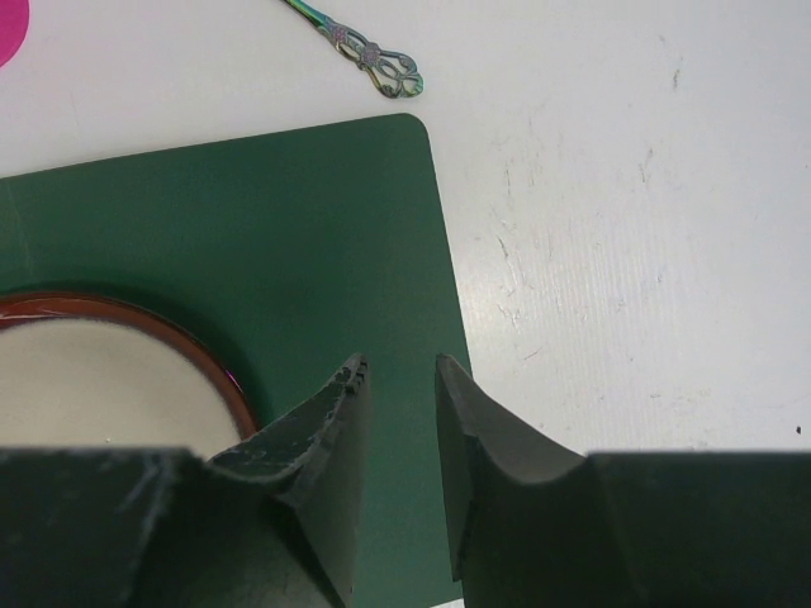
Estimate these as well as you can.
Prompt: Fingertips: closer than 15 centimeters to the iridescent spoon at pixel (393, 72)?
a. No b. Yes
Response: a

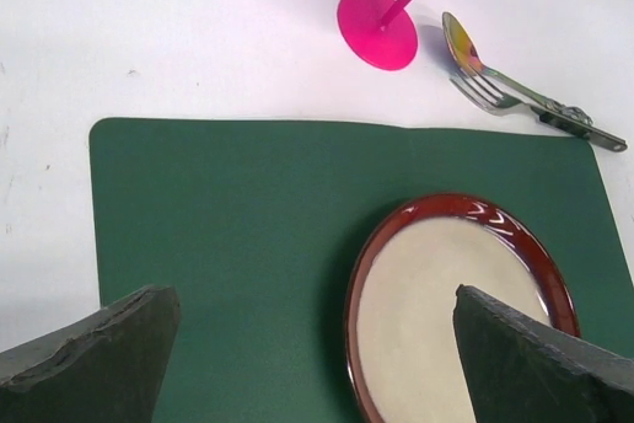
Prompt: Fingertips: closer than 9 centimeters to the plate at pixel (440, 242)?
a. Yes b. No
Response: b

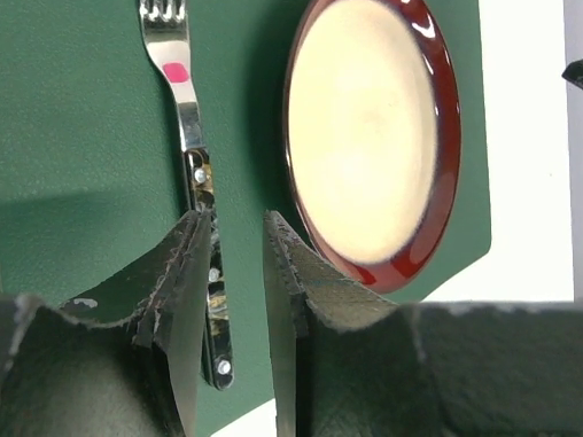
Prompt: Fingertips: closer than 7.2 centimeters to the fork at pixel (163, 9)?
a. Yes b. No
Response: b

